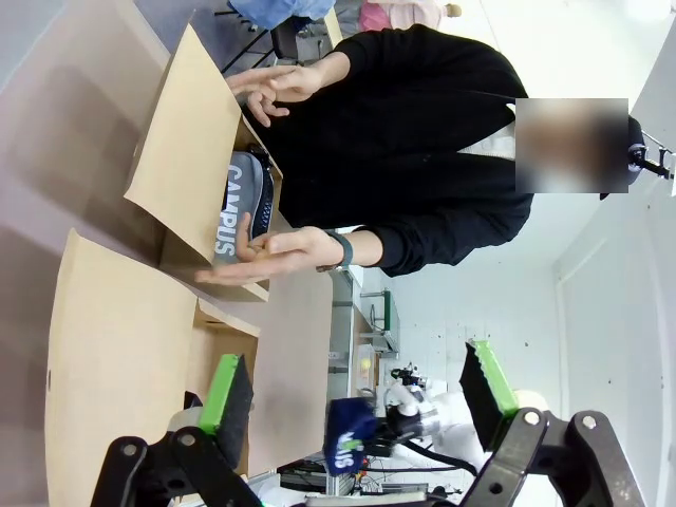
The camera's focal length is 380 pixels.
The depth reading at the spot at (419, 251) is 68.0 cm.
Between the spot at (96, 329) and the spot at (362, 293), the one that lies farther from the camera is the spot at (362, 293).
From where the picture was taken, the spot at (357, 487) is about 230.0 cm away.
